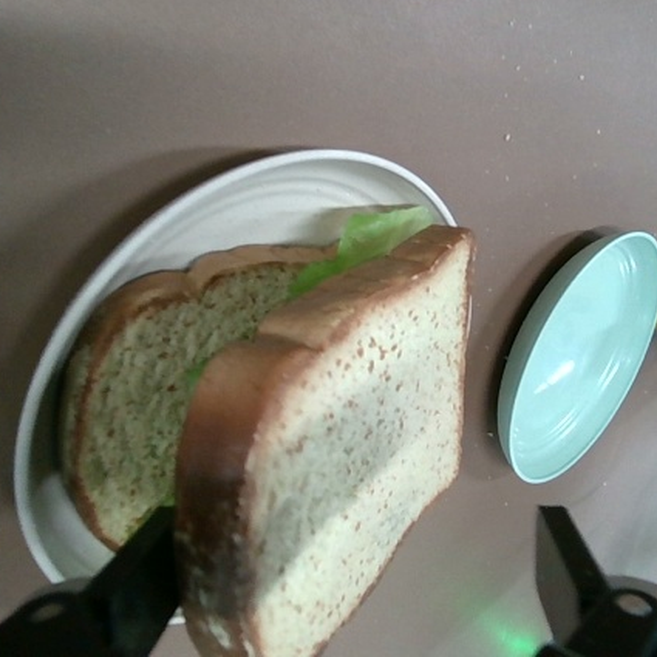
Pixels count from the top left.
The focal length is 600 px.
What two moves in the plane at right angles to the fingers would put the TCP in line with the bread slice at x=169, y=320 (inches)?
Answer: left 2.5 in / up 2.0 in
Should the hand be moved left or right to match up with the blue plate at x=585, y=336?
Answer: right
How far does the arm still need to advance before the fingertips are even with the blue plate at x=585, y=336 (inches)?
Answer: 12.1 in
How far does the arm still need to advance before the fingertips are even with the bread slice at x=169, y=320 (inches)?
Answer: 1.2 in
